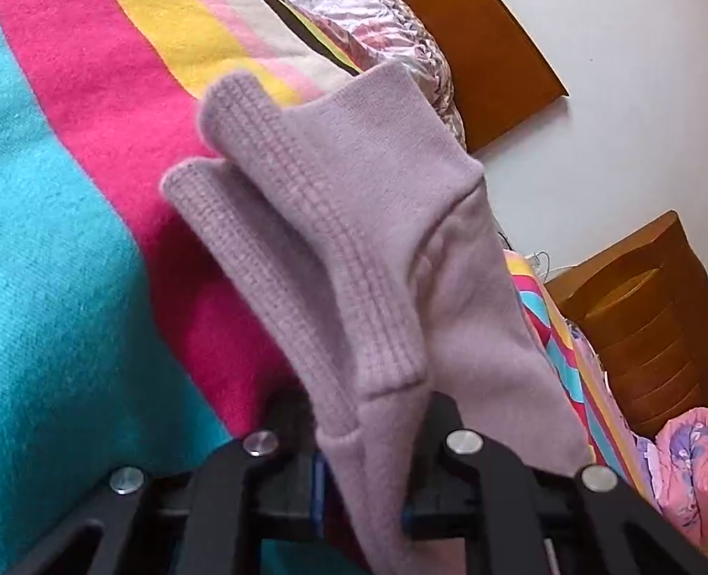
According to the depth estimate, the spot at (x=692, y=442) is 135 cm from the camera.
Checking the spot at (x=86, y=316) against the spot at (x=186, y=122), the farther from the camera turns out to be the spot at (x=186, y=122).
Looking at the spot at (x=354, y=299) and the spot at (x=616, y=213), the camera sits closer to the spot at (x=354, y=299).
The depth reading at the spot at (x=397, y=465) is 8 cm.
